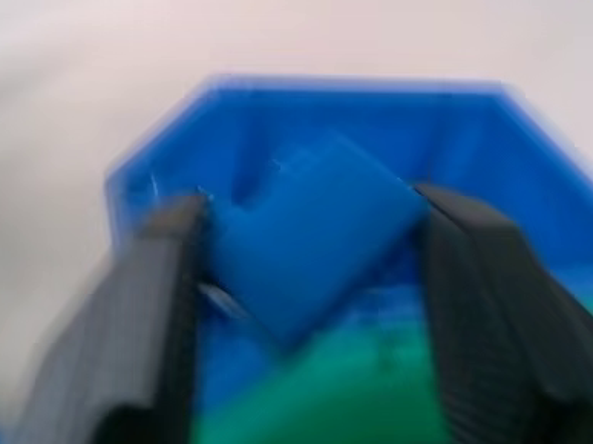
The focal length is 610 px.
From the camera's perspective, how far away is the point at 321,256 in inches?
3.51

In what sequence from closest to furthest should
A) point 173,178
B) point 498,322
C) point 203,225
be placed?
point 498,322 → point 203,225 → point 173,178

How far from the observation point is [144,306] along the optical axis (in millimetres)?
66

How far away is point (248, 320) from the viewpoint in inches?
3.72

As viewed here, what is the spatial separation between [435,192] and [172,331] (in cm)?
4.9

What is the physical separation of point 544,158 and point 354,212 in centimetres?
19.9

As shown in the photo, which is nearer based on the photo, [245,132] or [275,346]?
[275,346]

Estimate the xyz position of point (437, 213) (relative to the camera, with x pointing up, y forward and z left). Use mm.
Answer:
(1, 86, -20)

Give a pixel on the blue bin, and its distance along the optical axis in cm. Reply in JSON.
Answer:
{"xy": [488, 133], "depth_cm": 28.7}

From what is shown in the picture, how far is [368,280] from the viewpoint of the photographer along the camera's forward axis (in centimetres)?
8.9

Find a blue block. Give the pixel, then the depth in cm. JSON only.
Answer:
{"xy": [311, 225], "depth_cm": 9.0}

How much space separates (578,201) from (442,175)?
0.066m

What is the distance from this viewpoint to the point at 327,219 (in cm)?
9.0

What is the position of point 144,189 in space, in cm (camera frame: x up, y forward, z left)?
(1.3, 22.7, 5.7)

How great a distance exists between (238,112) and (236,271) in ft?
0.501

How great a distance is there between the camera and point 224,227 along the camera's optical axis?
0.091m

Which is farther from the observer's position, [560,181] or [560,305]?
[560,181]

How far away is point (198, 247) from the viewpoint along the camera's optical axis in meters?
0.083

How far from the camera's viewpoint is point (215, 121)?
23.0cm
